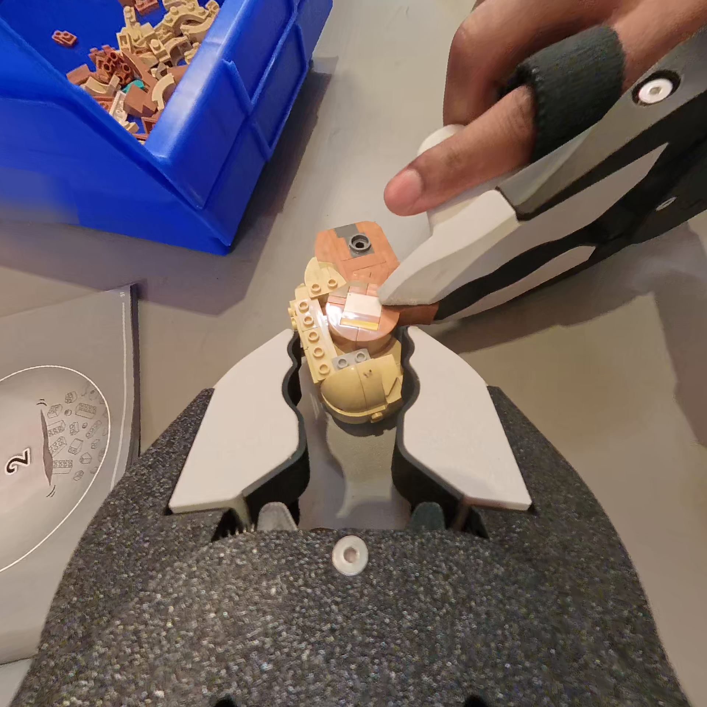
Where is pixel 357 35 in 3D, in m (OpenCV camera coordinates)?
(0.003, -0.256, 0.239)

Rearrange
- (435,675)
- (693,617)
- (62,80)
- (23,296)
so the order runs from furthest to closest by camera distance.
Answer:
(23,296) → (693,617) → (62,80) → (435,675)

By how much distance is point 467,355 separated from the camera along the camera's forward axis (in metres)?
0.16

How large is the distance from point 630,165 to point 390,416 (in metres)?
0.13

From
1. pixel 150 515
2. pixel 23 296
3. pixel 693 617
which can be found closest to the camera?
pixel 150 515

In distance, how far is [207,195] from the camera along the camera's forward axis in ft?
0.46

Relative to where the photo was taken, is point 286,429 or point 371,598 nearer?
point 371,598

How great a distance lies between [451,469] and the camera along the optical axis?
68 mm

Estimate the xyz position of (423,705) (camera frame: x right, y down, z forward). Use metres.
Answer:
(0.008, 0.043, 0.036)

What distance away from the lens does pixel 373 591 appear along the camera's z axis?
0.150 feet

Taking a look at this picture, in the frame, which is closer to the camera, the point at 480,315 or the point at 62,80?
the point at 62,80

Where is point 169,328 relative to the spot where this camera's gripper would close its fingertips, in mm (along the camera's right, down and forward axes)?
(-113, -6, 40)

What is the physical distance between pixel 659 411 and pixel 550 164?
0.457 ft

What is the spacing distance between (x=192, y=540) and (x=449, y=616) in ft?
0.15

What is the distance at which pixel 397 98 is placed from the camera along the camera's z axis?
0.22 m

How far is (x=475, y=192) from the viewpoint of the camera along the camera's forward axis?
105 mm

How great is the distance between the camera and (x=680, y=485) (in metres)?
0.14

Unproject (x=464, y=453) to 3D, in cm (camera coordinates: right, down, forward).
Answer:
(2.7, 2.4, 7.1)

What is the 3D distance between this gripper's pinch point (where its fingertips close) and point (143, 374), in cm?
13.1

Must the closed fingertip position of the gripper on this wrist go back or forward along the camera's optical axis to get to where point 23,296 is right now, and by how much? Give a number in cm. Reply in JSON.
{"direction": "forward", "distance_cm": 5.6}

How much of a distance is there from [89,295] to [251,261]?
4.26 inches

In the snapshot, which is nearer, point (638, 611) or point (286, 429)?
point (638, 611)

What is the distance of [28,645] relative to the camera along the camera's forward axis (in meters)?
0.14

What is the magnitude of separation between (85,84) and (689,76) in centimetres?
30.2

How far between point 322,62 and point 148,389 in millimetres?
275

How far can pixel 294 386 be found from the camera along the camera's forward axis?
103mm

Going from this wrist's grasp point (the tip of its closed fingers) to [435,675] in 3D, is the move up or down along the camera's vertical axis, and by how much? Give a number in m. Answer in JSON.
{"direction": "down", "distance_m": 0.051}
